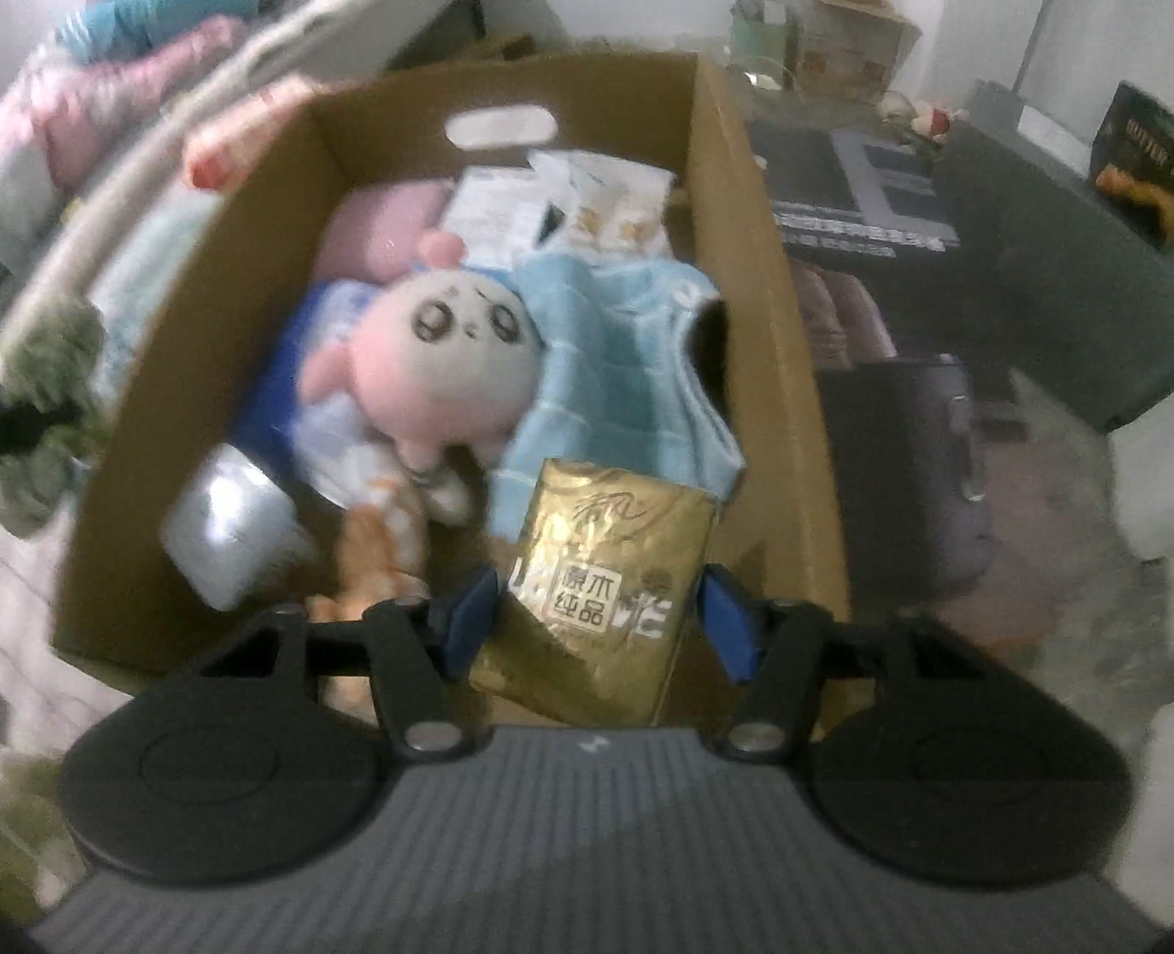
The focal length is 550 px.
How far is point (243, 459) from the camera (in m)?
0.213
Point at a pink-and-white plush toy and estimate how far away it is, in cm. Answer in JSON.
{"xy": [442, 362], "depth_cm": 21.8}
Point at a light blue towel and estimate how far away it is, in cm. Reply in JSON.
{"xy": [621, 398], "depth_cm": 24.4}
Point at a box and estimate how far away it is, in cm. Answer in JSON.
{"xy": [666, 111], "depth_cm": 30.6}
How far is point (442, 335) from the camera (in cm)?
21.8
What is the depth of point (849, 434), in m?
0.329
